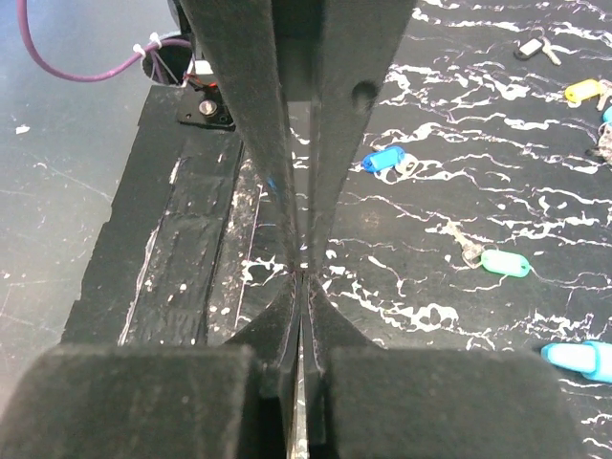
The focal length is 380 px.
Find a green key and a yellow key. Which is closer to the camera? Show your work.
Green key: pixel (507, 263), depth ≈ 36.7 cm
Yellow key: pixel (589, 88), depth ≈ 47.0 cm
Depths: 36.7 < 47.0
Closer to the camera: green key
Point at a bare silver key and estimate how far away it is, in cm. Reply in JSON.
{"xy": [547, 48], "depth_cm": 50.3}
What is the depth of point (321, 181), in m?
0.12
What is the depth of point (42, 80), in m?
0.46
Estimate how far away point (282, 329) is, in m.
0.09
